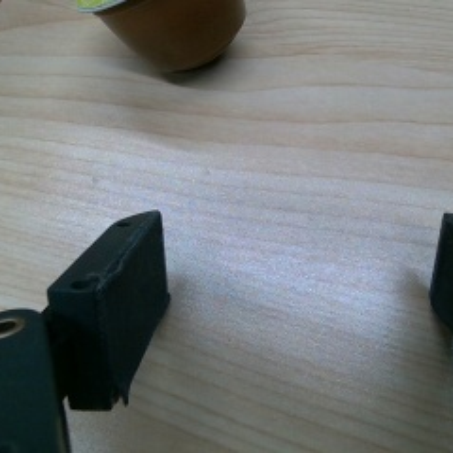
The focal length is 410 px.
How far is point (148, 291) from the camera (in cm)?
7.9
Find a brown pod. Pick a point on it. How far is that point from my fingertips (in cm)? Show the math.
Where the fingertips would meet: pixel (297, 250), depth: about 11.2 cm
Brown pod: pixel (178, 33), depth: about 12.2 cm
Ahead = object depth - fingertip depth = 12.2 - 11.2 = 1.0 cm
Right of the fingertips: about -3.5 cm
Down from the fingertips: about -6.4 cm
Distance = sqrt(ahead^2 + right^2 + down^2) = sqrt(1.0^2 + (-3.5)^2 + (-6.4)^2) = 7.4 cm
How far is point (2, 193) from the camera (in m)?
0.120
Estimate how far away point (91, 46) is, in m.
0.150
